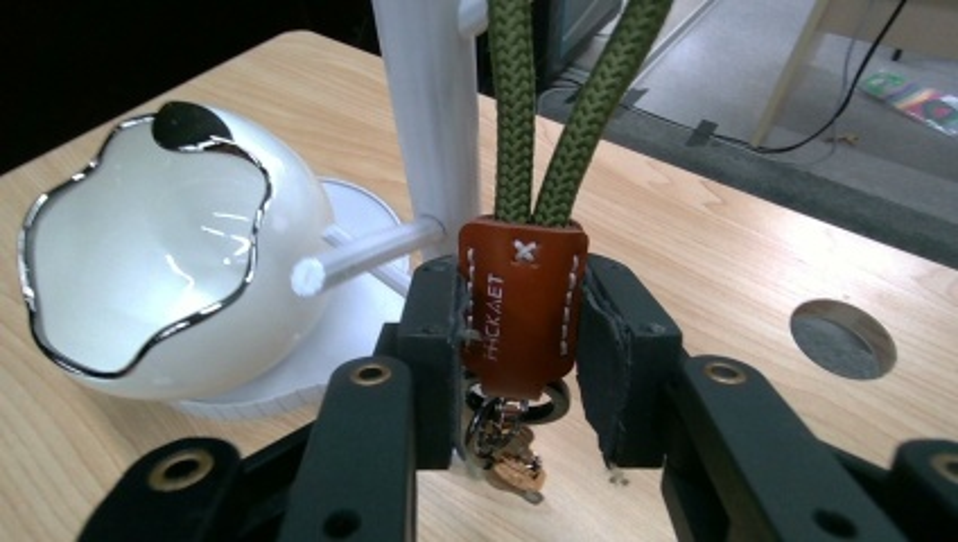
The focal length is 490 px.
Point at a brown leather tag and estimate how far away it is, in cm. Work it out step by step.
Pixel: (520, 260)
Edges: (511, 398), (524, 227)
Size in pixels = sqrt((524 - 511)^2 + (398 - 227)^2) = 171 px
Physical size ≈ 3.4 cm
Distance from the camera = focal length * physical size / size in pixels = 490 * 3.4 / 171 = 9.7 cm
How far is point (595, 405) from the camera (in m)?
0.088
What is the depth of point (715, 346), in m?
0.255
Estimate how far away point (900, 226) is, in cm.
117.6
